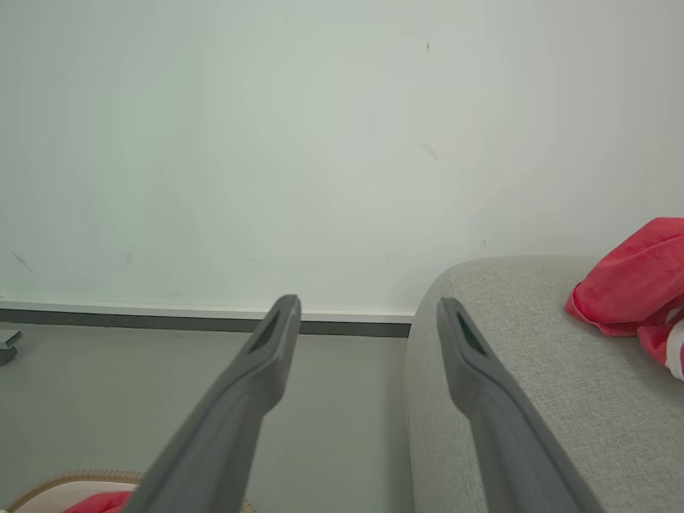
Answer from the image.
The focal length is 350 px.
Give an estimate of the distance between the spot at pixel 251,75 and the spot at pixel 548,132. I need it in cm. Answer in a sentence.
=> I get 52.2cm.
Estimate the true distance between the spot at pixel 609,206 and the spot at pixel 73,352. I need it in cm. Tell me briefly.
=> About 120.0cm.
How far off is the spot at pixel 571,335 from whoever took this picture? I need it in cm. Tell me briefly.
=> Close to 28.7cm.
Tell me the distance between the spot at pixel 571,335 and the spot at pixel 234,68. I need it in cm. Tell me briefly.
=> 63.2cm or so.
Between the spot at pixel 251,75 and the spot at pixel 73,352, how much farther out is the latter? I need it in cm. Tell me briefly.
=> Looks like 20.2cm.
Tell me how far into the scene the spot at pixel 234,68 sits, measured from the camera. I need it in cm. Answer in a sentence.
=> It's roughly 61.4cm from the lens.
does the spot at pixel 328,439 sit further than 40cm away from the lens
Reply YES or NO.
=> YES.
